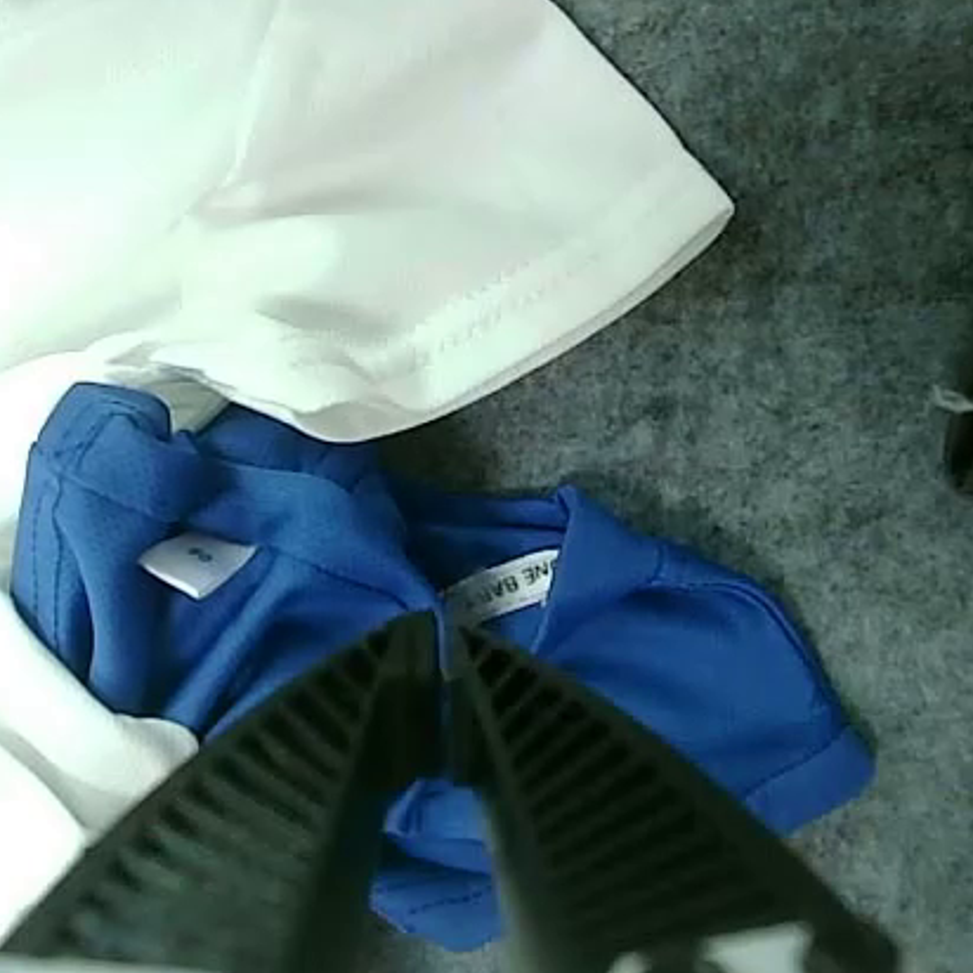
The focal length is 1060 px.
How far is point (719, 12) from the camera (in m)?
0.208
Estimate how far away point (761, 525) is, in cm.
22.0
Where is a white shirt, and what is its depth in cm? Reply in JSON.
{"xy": [315, 175], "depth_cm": 20.9}
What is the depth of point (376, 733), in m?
0.113
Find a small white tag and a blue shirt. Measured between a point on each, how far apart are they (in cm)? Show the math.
Small white tag: at (194, 560), depth ≈ 18.9 cm
Blue shirt: at (667, 631), depth ≈ 21.7 cm
Difference in the image plane ≈ 9.0 cm
Depth difference = 21.7 − 18.9 = 2.8 cm
Total distance = √(difference in the image plane² + depth difference²) = √(9.0² + 2.8²) = 9.4 cm
